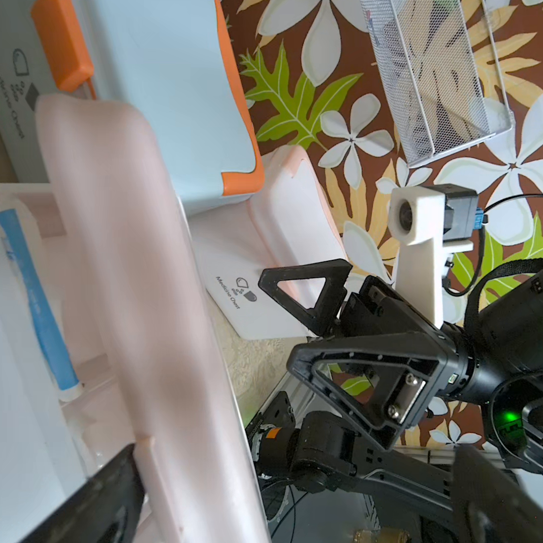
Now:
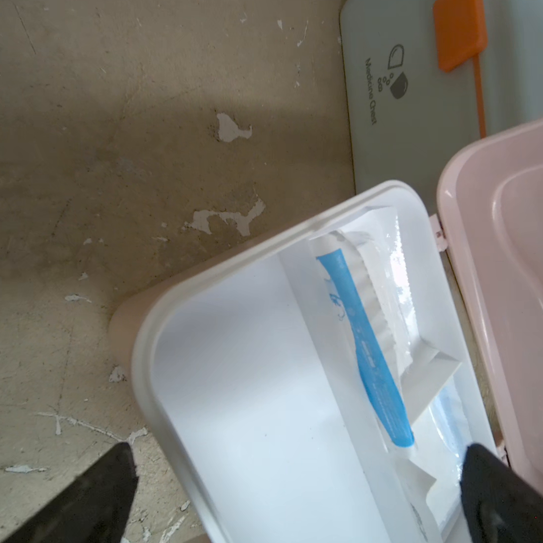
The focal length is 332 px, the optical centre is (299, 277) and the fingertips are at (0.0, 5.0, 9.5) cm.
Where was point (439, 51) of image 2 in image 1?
[51, 66]
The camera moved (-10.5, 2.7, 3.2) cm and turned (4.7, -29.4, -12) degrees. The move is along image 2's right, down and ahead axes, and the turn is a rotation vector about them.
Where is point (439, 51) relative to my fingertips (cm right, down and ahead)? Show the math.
Same point in image 1: (51, 66)
Lens distortion: small
Without the rotation = (51, 66) rotated by (-4.7, 29.4, 12) degrees = (294, 112)
Disparity in x = 294 - 439 = -145 px
Pixels from centre = 294 - 299 = -5 px
Depth = (focal length * move right - pixels from centre * move ahead) / disparity = (332 * (-10.5) - (-5) * 3.2) / (-145) = (-3486 - (-16)) / (-145) = -3470 / (-145) = 23.9 cm
Right of the camera ≈ 10.1 cm
Down from the camera ≈ -15.3 cm
From the fingertips = (right, down, depth) - fingertips = (10.1, -15.3, 23.9) - (0.0, 5.0, 9.5) = (10.1, -20.3, 14.4) cm
Would closing now pinch that exact spot? no
